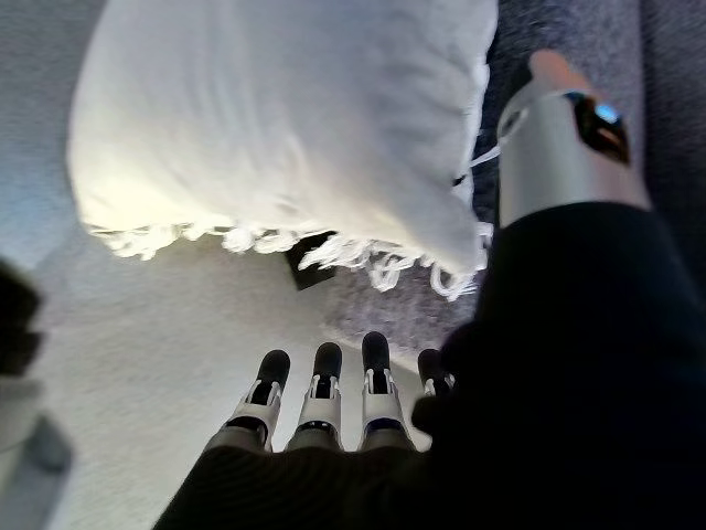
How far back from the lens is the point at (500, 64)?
9.1 in
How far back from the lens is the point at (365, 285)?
10.2 in
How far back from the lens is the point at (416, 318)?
9.1 in
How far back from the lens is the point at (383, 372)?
5.3 in
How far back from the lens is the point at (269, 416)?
4.4 in
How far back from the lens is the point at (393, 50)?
5.8 in
